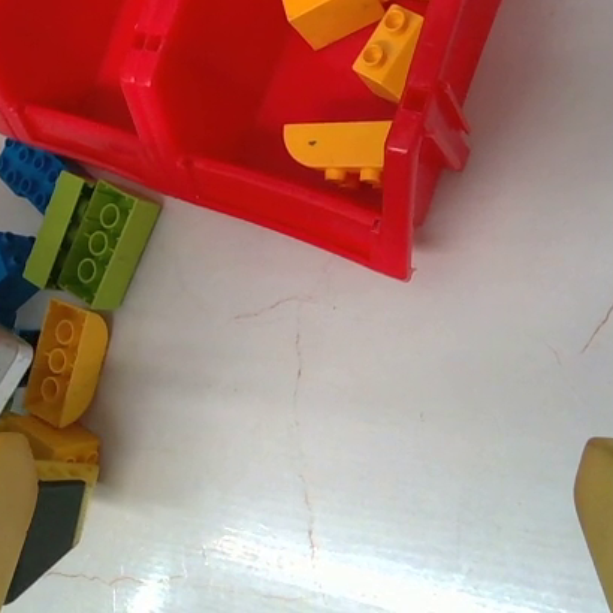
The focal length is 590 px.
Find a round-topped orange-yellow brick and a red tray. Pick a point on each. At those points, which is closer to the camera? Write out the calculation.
Round-topped orange-yellow brick: pixel (69, 361), depth ≈ 31.5 cm
Red tray: pixel (272, 202), depth ≈ 24.6 cm
Comparison: 24.6 < 31.5
Closer: red tray
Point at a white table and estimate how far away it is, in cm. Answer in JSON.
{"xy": [495, 390], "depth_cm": 23.7}
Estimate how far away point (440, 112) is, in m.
0.195
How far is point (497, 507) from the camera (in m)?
0.232
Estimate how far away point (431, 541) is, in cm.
24.1
